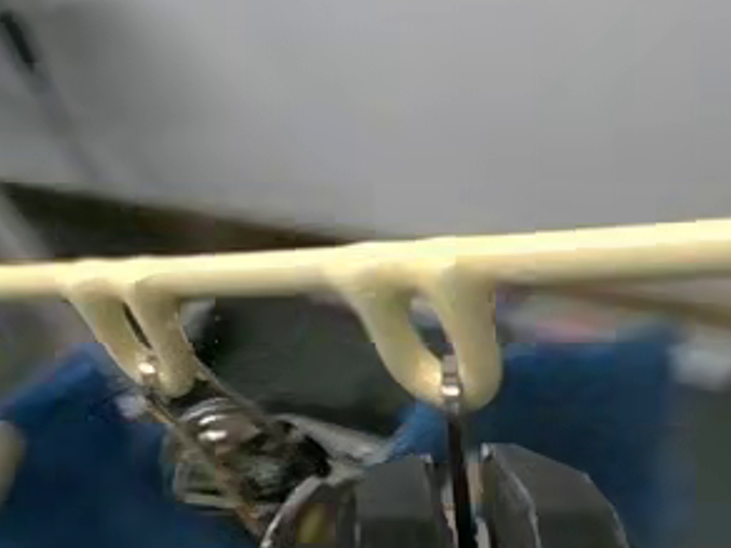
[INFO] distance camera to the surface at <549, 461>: 9 cm.
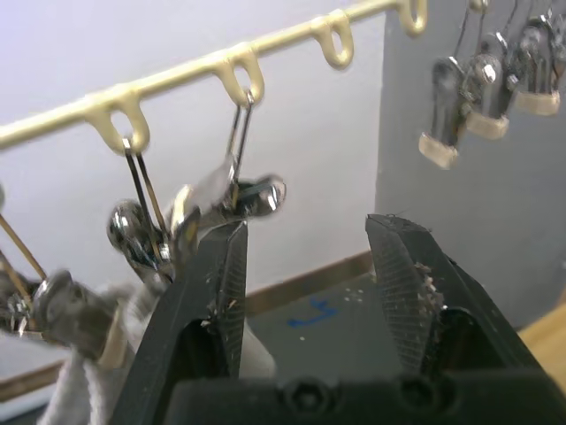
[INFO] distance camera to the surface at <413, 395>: 5 cm.
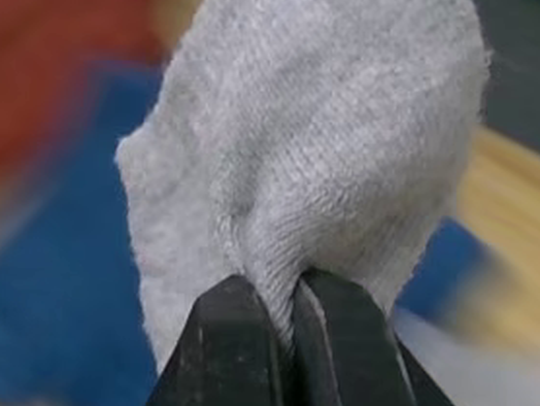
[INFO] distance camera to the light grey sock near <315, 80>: 10 cm.
